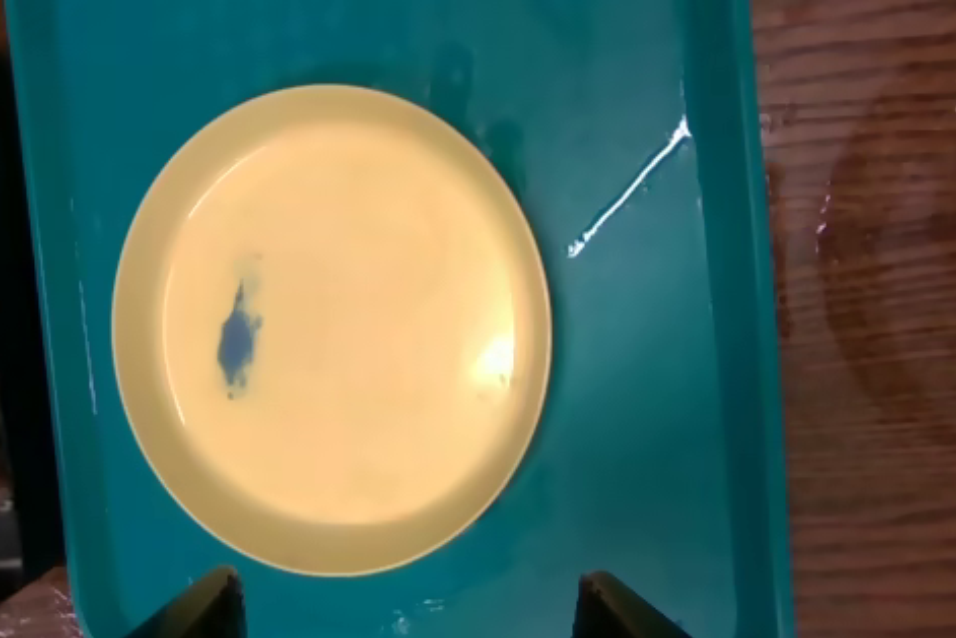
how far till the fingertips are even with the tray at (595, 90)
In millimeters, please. 177mm.
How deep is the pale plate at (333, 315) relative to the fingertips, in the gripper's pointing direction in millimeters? 179mm.
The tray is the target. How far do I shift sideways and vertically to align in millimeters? 65mm right, then 63mm up.
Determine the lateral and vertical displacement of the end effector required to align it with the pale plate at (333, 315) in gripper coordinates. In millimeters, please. 30mm left, then 22mm down.
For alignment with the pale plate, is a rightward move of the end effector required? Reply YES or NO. NO.
